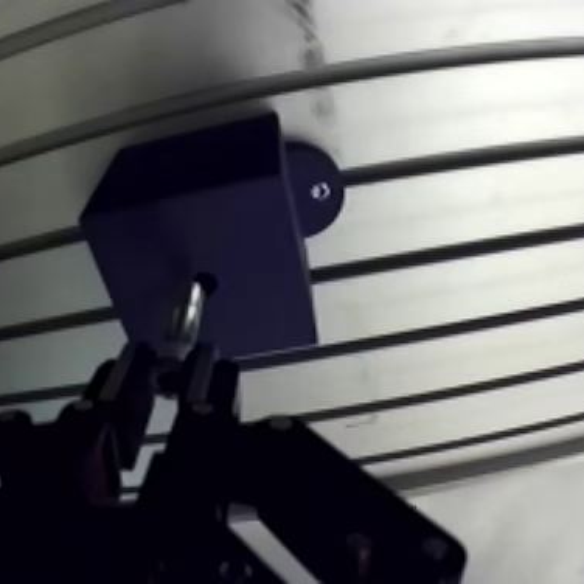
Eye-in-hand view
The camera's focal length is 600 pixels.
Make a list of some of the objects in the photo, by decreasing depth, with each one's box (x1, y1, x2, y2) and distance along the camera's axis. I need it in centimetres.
black plastic part: [284, 143, 345, 238], 26.0 cm
dark purple box: [81, 113, 317, 357], 20.1 cm

